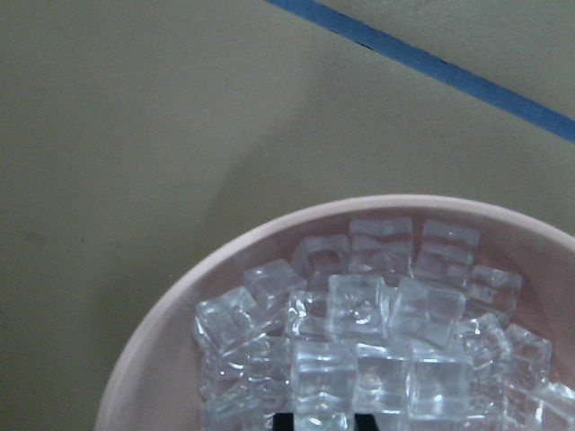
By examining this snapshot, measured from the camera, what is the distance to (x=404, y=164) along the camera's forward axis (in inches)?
8.51

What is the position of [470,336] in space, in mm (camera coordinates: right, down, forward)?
(75, 50, 170)

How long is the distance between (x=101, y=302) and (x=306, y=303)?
0.132 meters

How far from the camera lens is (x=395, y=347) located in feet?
0.535

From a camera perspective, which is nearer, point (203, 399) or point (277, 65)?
point (203, 399)

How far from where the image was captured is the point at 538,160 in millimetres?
212

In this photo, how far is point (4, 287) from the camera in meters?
0.237

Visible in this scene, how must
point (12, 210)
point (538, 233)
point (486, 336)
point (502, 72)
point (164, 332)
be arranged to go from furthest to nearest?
point (12, 210) → point (502, 72) → point (486, 336) → point (164, 332) → point (538, 233)

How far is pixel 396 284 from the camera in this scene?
0.162 metres

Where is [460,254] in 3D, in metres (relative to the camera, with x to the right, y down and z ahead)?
(0.065, 0.015, 0.158)

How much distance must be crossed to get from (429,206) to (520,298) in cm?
8.5

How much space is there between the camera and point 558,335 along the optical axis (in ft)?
0.550

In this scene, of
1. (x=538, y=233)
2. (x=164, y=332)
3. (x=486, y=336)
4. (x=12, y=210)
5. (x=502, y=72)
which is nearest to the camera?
(x=538, y=233)

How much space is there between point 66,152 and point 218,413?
158 millimetres

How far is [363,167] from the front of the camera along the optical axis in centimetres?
21.8

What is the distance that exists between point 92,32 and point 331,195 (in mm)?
153

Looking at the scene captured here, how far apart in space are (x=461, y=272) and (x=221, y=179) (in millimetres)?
127

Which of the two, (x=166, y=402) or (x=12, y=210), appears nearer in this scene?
(x=166, y=402)

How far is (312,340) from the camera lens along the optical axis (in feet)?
0.548

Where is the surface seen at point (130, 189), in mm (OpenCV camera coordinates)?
(-86, -14, 227)

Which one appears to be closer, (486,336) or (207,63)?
(486,336)

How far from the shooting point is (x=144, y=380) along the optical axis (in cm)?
15.2

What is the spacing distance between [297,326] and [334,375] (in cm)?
2.4
